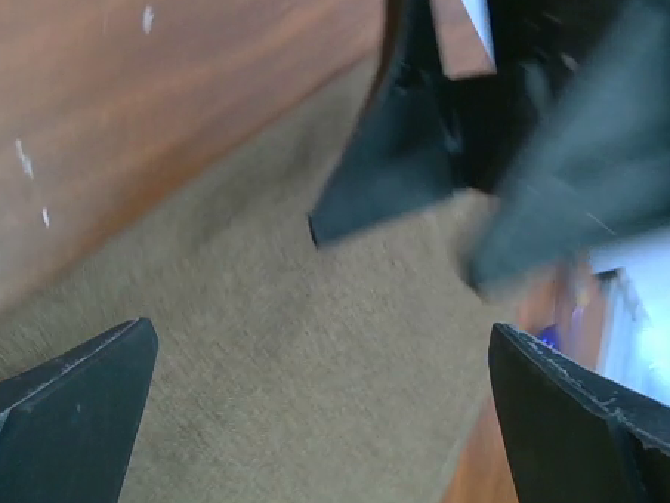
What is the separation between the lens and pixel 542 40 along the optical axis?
20.6 cm

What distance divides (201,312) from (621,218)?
0.551 ft

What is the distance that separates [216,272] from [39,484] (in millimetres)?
163

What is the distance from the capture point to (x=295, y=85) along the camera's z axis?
0.320 m

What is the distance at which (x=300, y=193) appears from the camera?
306 millimetres

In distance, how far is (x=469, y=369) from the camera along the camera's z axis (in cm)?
40.3

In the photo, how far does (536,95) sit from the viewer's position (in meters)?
0.203

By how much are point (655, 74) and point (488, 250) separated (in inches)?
2.50

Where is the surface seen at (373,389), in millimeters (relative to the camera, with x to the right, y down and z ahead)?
(21, 76, 320)

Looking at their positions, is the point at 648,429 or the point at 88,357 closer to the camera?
the point at 648,429

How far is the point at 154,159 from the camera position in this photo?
0.242 meters

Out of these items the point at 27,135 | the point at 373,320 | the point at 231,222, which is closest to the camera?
the point at 27,135

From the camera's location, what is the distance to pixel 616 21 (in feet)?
0.437

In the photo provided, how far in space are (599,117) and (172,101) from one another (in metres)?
0.185

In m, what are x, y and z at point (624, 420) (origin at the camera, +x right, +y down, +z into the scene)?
(0.043, 0.025, 0.084)

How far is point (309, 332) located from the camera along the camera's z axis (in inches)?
11.48

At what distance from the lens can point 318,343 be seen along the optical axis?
0.967ft

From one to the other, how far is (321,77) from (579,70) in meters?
0.223

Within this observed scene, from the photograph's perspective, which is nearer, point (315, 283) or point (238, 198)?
point (238, 198)

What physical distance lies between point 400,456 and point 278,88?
0.707 feet

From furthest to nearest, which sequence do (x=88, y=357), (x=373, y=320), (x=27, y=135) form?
1. (x=373, y=320)
2. (x=27, y=135)
3. (x=88, y=357)

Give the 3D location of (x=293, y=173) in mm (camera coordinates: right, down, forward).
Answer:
(-22, -41, 304)

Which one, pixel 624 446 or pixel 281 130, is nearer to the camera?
pixel 624 446
